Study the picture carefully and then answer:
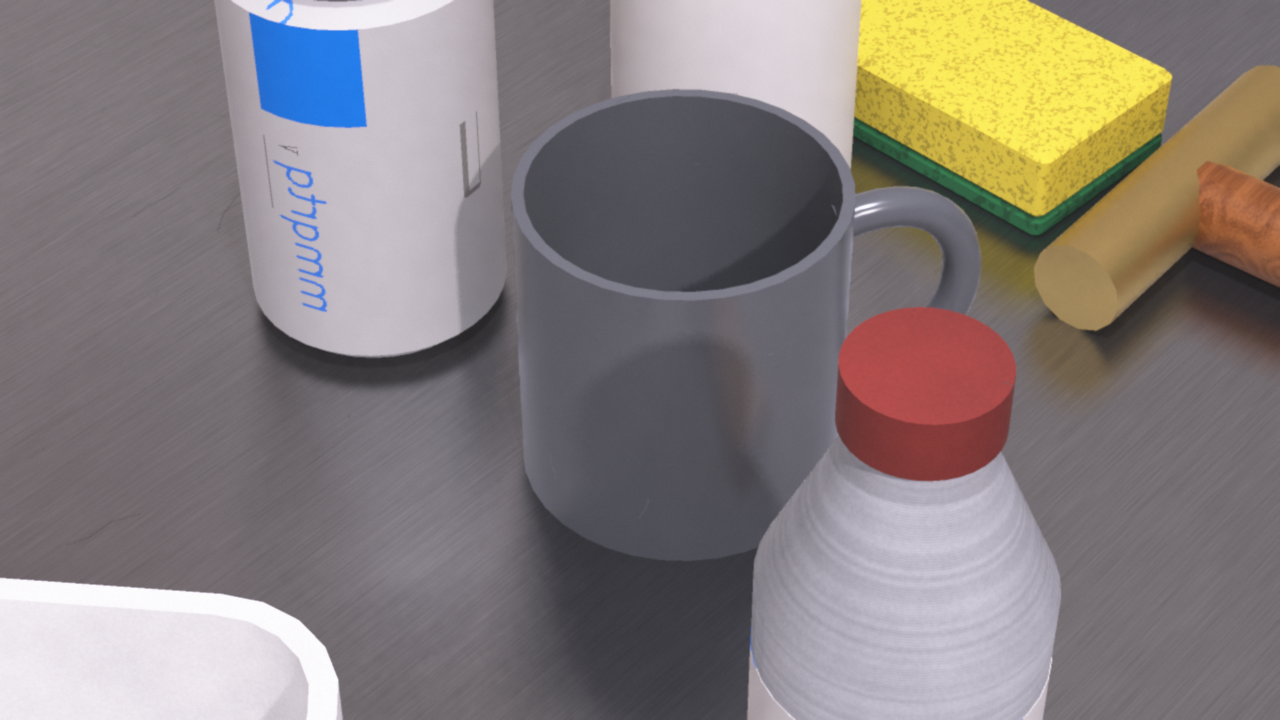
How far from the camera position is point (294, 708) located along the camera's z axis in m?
0.546

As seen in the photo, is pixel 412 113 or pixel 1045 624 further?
pixel 412 113

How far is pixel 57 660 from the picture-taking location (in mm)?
554

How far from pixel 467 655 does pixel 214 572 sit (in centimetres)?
7.0

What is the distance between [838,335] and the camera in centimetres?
61.6

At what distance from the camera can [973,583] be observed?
438 millimetres

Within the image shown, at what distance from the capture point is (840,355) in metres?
0.430

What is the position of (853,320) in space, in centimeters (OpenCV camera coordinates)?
(5.9, -1.1, 70.1)

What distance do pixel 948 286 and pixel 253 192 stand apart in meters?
0.183

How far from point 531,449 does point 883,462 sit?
22.7 centimetres

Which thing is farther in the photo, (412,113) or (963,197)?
(963,197)

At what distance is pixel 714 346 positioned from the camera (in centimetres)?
58.6

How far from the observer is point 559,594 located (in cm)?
62.4

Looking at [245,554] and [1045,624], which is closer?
[1045,624]

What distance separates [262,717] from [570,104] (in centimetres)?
27.8

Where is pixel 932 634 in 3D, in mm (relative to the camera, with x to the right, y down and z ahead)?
(51, 48, 438)

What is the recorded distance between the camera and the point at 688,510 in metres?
0.620
